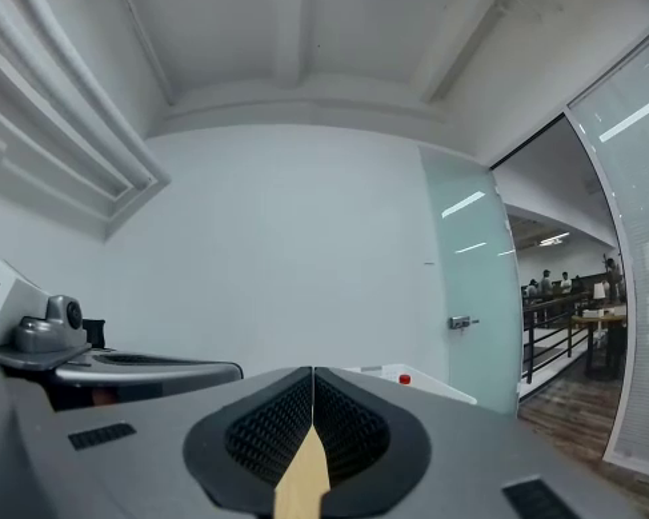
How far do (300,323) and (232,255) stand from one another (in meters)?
0.567

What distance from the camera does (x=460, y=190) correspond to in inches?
55.62

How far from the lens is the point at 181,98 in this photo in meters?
1.458

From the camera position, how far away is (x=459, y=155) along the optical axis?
1.506 m

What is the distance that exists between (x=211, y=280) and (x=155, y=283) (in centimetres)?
38.9

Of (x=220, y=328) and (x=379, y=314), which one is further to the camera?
(x=379, y=314)

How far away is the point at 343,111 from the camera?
1.719 meters

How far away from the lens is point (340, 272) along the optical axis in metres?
1.208

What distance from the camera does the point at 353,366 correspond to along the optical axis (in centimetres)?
110.2

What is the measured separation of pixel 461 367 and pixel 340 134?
6.207ft

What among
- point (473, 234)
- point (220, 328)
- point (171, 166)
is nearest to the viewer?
point (220, 328)

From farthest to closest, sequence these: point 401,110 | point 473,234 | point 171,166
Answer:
point 401,110 > point 473,234 > point 171,166

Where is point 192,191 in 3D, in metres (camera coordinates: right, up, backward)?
(-0.878, 0.465, -1.173)

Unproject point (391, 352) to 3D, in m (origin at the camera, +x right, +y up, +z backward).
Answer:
(0.417, -0.574, -1.152)

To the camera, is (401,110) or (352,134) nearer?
(352,134)

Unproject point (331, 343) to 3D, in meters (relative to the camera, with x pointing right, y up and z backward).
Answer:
(0.041, -0.486, -1.113)

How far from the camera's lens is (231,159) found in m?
1.259

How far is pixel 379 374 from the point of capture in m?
0.637

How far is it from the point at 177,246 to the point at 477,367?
7.102 feet

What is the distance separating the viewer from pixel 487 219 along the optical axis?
1.401 meters

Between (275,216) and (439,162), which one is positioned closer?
(275,216)

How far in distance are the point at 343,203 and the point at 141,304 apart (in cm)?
145.6

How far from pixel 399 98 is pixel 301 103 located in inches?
42.94
